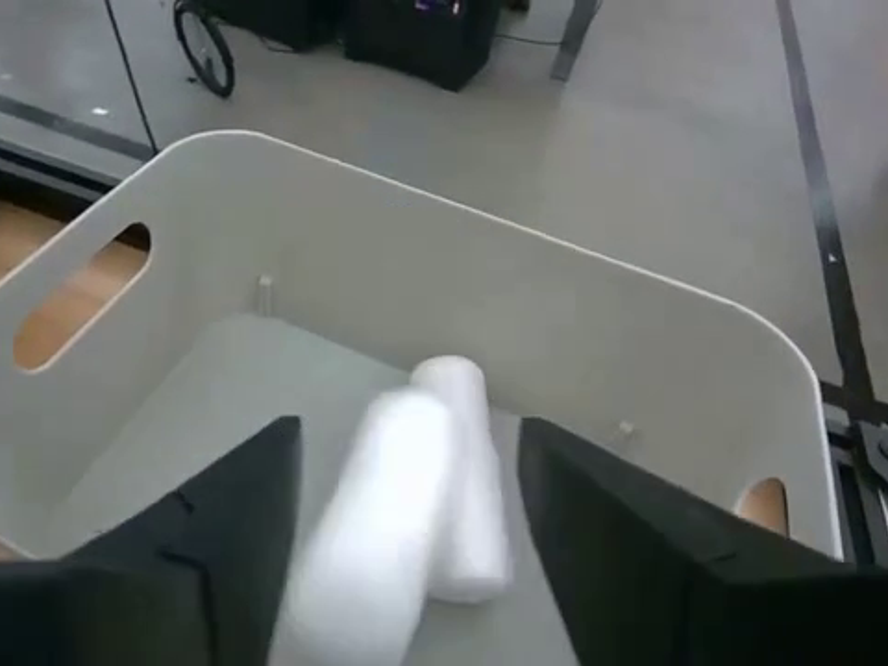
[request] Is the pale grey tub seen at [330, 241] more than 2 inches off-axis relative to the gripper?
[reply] nope
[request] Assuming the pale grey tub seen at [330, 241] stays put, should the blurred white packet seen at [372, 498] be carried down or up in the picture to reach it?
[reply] up
